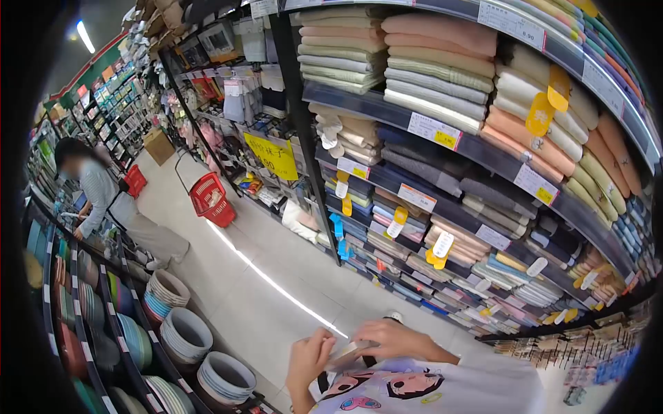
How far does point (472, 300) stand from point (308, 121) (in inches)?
36.63

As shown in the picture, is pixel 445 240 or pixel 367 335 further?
pixel 445 240

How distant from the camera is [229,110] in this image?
0.701 meters

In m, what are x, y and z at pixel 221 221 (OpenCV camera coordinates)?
(-1.070, 0.098, 1.607)

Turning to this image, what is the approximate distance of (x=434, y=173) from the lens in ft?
1.364

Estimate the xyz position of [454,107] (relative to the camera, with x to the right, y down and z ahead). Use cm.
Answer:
(18.3, -17.3, 29.4)

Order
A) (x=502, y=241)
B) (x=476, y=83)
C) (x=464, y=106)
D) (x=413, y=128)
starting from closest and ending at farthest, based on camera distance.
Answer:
(x=476, y=83) → (x=464, y=106) → (x=413, y=128) → (x=502, y=241)

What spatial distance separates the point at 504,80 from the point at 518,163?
149mm

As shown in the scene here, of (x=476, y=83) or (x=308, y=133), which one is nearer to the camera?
(x=476, y=83)

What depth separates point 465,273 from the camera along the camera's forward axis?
0.629 metres

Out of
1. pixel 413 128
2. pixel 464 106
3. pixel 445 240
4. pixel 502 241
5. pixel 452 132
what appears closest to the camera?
pixel 464 106

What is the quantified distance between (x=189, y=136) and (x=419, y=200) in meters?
1.808

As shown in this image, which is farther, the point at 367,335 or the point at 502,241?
the point at 502,241

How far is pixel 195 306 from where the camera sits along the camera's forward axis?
47.40 inches

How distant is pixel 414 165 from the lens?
0.433 m

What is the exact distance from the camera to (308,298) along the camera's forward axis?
210.2cm

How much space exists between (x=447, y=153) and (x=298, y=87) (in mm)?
356

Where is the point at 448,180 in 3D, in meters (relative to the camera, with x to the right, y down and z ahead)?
(0.215, -0.061, 0.407)

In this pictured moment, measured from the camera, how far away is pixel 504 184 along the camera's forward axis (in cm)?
33.2

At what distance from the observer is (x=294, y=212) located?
139.3cm

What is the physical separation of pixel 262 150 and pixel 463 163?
2.635ft

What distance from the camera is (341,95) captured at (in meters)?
0.399

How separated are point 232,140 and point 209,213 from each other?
0.608 meters
